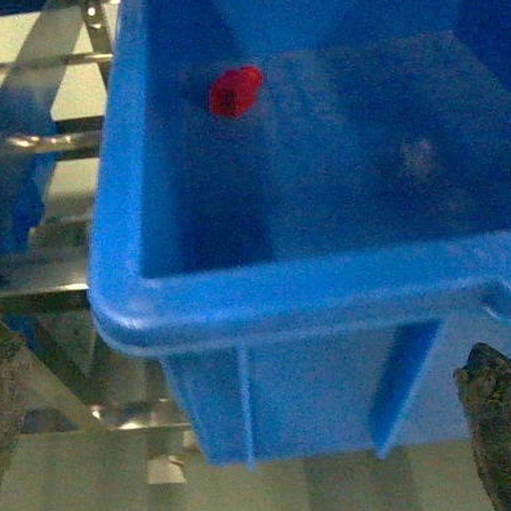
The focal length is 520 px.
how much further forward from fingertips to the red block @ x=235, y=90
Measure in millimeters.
Looks like 436 millimeters.
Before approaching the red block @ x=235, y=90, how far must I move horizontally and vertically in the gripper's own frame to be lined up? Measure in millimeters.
It's 18 millimeters to the right and 58 millimeters down in the gripper's frame.
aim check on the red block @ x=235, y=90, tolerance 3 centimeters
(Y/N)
N
